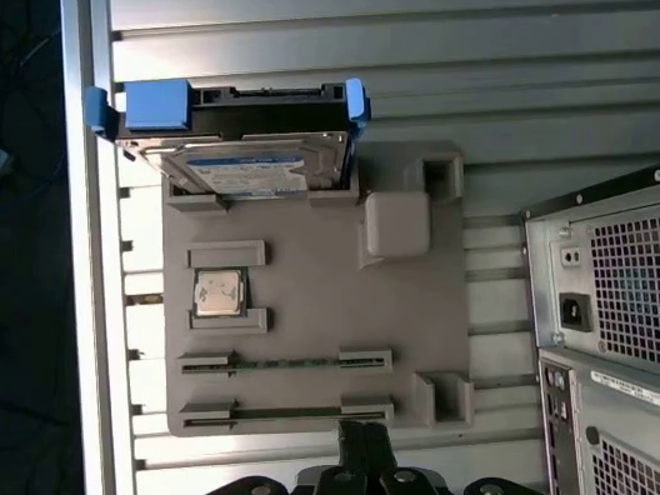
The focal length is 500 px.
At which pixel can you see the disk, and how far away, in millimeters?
(250,159), 245 millimeters

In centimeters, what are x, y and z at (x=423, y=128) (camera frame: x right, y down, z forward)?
(7.0, -8.9, 37.1)

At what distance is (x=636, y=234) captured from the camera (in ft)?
0.845

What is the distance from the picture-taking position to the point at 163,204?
0.359m

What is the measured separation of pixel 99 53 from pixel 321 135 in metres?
0.249

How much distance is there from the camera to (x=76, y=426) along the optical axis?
3.789 ft

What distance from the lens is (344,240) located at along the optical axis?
35.8 centimetres

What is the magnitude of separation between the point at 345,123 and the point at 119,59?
0.803ft

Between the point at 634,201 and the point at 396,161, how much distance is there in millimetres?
161

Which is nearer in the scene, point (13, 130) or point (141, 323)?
point (141, 323)

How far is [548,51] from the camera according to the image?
1.231ft

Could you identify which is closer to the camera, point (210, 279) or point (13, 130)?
point (210, 279)

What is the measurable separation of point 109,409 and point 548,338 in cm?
32.3

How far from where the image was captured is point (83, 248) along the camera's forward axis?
35.9 centimetres

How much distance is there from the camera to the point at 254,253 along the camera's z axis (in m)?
0.348

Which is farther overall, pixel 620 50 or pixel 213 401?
pixel 620 50

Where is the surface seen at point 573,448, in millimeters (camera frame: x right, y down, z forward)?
(155, 128, 311)

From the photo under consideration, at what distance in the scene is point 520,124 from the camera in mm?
372
